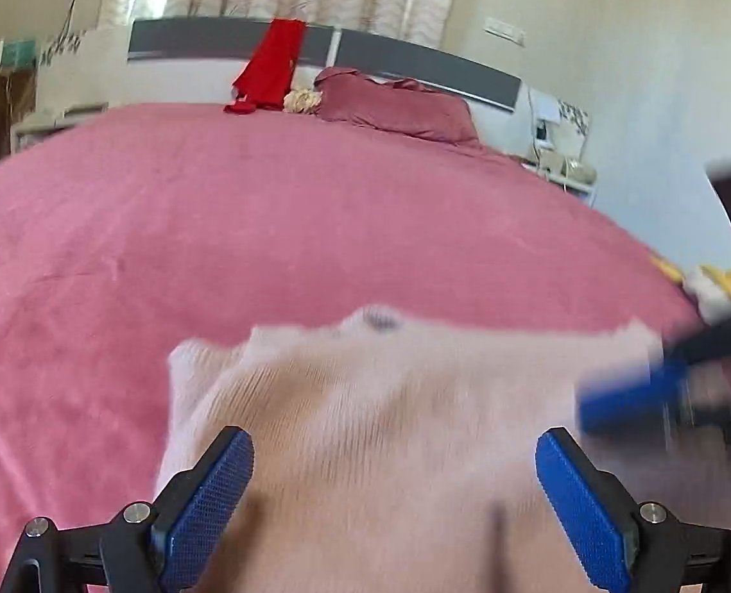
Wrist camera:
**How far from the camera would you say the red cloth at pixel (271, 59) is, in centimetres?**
133.7cm.

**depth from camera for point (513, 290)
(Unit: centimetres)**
40.3cm.

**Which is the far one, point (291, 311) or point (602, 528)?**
Point (291, 311).

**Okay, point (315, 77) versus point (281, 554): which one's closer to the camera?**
Point (281, 554).

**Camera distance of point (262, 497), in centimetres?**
13.0cm.

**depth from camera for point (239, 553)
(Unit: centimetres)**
11.1cm.

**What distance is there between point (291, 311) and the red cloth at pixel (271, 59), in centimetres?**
145.8cm.

